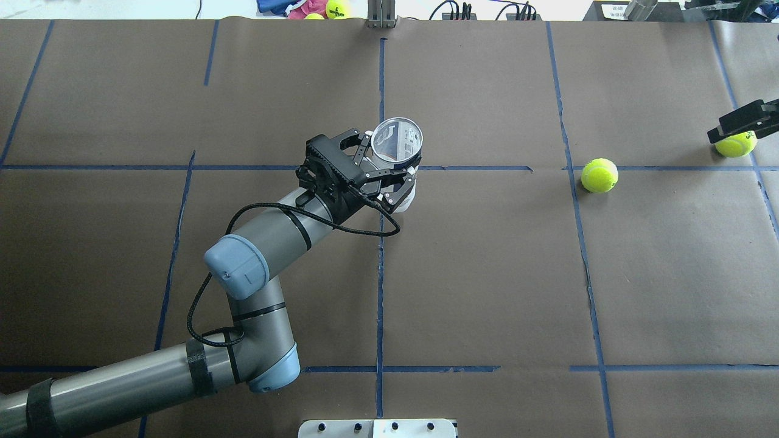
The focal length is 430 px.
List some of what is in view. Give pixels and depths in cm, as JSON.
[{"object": "pink and blue cloth pile", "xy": [289, 9], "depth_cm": 115.8}, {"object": "aluminium frame post", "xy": [381, 13], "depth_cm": 99.1}]
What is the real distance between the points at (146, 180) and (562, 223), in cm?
85.9
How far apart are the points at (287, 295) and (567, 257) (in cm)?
54.3
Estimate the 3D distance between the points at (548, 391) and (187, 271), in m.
0.698
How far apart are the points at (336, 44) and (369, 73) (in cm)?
11.8
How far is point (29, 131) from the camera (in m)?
0.919
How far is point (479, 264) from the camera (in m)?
0.825
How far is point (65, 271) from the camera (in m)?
0.818
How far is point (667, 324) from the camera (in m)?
0.790
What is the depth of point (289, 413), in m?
0.732
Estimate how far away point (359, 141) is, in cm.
64.3
